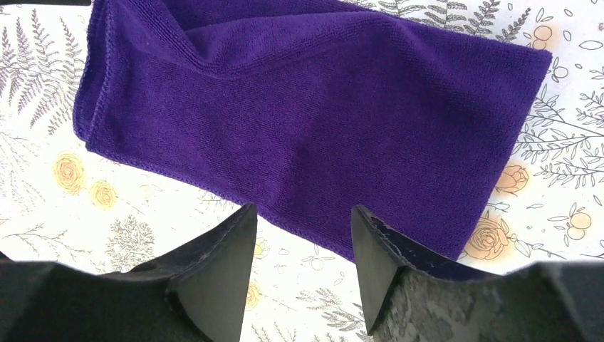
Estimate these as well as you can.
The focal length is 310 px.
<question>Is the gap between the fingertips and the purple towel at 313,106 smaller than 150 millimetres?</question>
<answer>yes</answer>
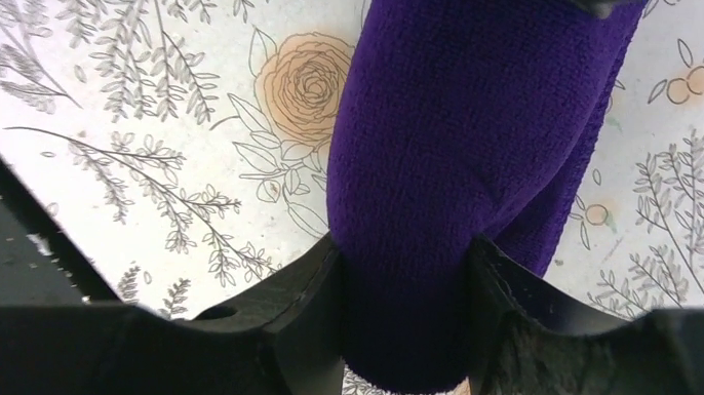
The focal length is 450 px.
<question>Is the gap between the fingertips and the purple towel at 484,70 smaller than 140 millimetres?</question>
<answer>yes</answer>
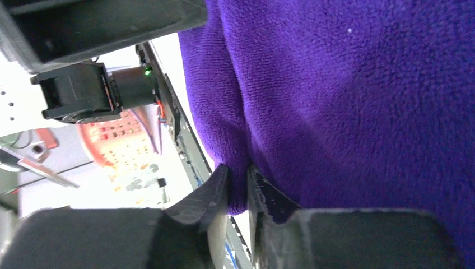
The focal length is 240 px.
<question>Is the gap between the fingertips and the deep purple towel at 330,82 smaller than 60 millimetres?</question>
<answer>no</answer>
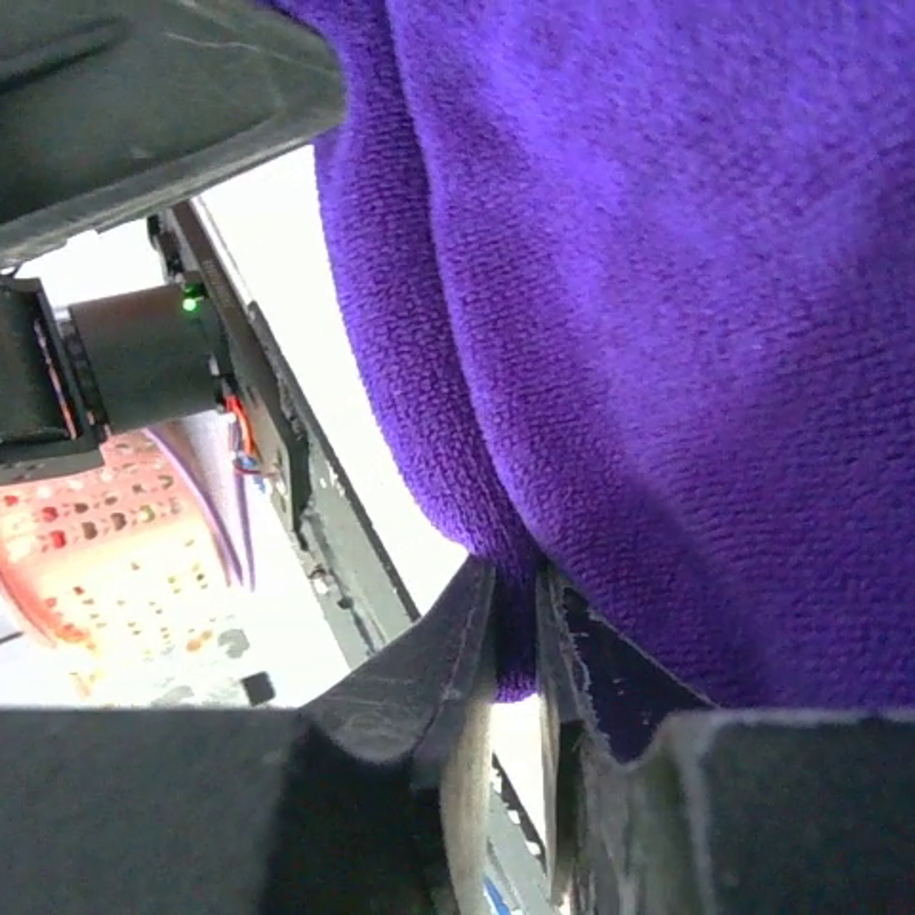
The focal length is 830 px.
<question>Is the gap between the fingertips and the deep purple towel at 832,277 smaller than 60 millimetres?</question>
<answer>no</answer>
